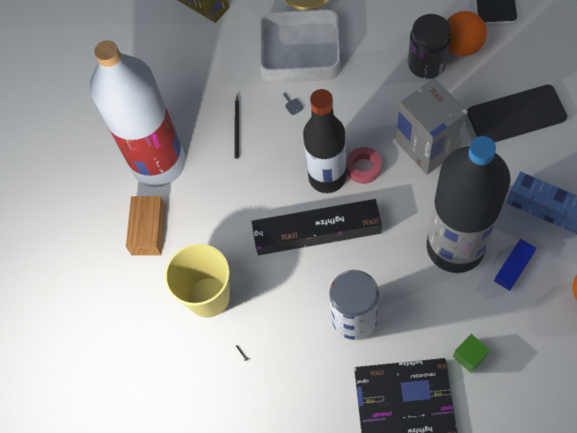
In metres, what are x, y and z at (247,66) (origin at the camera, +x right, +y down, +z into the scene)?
(-0.068, -0.250, 1.450)

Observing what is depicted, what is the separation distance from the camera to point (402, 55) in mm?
1435

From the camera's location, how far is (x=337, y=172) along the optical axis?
1.291 meters

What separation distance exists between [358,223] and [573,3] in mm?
551

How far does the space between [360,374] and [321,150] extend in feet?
1.046

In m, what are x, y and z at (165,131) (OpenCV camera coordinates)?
(-0.178, -0.123, 1.262)

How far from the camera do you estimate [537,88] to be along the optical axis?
1.382 metres

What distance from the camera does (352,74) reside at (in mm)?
1428

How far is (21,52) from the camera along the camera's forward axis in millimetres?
1496

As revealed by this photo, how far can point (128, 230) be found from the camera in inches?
51.37

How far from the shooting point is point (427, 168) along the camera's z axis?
4.345 feet

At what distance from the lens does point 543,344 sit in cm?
122.5

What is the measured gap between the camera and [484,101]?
4.558 feet

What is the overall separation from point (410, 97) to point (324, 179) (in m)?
0.175

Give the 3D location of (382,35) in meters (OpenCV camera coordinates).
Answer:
(0.157, -0.303, 1.454)

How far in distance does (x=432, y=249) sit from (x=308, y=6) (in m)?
0.475

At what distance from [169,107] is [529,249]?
2.022ft

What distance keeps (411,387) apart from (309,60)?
570mm
